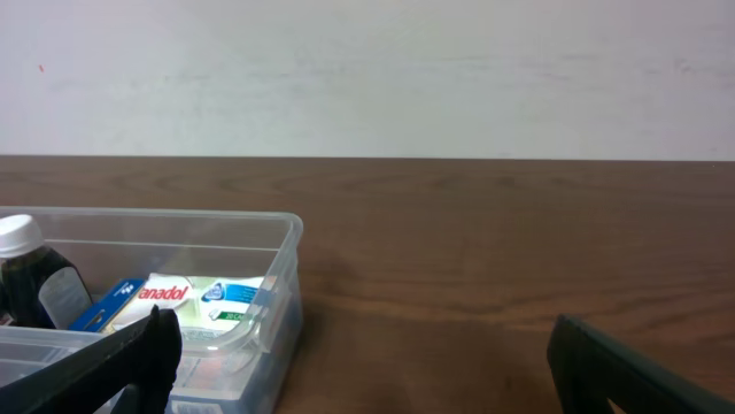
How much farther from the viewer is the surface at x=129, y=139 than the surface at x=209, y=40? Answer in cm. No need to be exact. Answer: 12 centimeters
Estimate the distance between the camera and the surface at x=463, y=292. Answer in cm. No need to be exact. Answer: 34 centimeters
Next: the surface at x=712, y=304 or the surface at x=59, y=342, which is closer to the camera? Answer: The surface at x=59, y=342
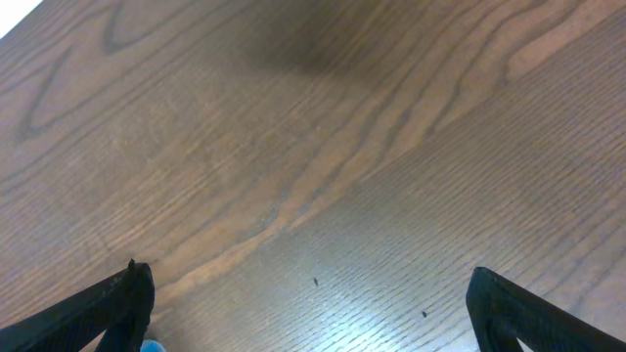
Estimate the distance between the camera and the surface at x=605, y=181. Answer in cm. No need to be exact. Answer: 24 centimeters
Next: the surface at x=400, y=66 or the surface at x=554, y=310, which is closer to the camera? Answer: The surface at x=554, y=310
